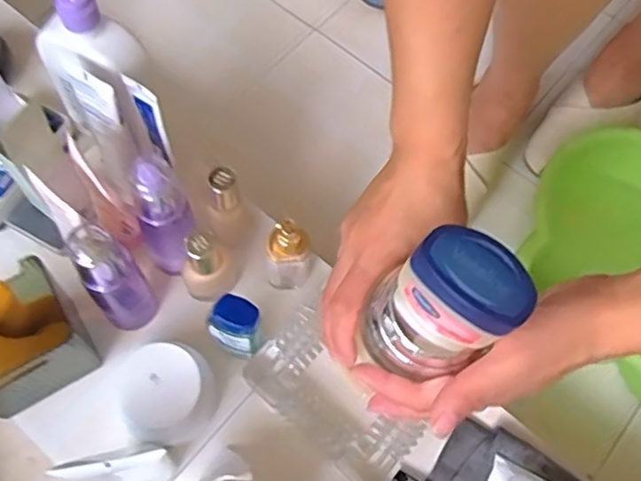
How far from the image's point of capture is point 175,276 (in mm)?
576

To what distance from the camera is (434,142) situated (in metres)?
0.372

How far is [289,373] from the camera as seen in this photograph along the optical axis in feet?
1.811

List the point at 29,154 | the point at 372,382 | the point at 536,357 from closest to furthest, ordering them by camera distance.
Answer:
the point at 536,357 < the point at 372,382 < the point at 29,154

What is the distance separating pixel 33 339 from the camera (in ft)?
1.535

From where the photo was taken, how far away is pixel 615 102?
0.757 metres

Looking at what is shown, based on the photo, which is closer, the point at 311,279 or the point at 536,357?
the point at 536,357

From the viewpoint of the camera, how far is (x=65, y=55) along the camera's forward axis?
19.74 inches

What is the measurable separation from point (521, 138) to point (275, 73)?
0.318 metres

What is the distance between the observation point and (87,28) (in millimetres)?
478

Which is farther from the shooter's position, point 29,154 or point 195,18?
point 195,18

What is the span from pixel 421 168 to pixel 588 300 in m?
0.125

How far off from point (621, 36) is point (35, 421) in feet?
2.402

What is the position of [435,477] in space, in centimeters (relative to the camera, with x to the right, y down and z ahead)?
(9.6, 19.8, 53.1)

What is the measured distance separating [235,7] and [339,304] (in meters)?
0.580

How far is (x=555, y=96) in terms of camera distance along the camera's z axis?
2.612 ft

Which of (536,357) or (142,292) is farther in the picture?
(142,292)

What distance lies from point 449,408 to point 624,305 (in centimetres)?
9.4

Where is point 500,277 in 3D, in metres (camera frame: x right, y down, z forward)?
(0.077, 0.016, 0.273)

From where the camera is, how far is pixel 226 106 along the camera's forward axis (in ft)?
2.437

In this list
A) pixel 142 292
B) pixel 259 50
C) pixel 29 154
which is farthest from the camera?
pixel 259 50

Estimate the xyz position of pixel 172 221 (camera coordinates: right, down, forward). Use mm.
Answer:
(-118, -15, 493)

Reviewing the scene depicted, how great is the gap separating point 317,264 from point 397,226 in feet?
0.731
